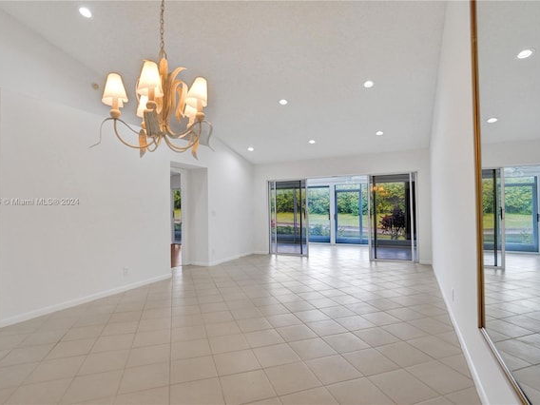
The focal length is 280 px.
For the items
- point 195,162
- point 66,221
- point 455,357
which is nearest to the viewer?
point 455,357

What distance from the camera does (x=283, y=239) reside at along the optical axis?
821 cm

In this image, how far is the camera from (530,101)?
1174 mm

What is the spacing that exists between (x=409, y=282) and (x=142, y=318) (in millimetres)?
4402

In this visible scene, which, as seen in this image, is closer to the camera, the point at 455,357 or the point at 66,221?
the point at 455,357

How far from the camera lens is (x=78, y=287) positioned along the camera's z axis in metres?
3.95

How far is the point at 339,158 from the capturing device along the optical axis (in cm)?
750

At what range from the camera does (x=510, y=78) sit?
4.35 ft

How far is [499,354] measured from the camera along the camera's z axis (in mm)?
1459

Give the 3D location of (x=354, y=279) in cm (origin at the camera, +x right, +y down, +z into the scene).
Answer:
(160, 147, 534)

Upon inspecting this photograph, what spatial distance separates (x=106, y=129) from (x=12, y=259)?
2229 mm

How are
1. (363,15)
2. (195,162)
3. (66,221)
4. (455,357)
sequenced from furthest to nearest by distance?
(195,162)
(66,221)
(363,15)
(455,357)

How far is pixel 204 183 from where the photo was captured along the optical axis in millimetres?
6643

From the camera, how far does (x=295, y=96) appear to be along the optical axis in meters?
4.90

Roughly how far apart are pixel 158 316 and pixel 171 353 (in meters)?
1.06

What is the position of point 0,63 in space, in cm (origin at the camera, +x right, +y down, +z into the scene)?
(-350, -180, 346)

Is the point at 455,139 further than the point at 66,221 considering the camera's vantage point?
No

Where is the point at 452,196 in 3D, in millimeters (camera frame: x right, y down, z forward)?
(1889, -64, 2934)

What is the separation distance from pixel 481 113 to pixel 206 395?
102 inches

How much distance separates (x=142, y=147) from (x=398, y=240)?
6.30m

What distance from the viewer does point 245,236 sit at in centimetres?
808

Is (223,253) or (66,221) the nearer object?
(66,221)

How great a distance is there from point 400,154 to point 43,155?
23.1ft
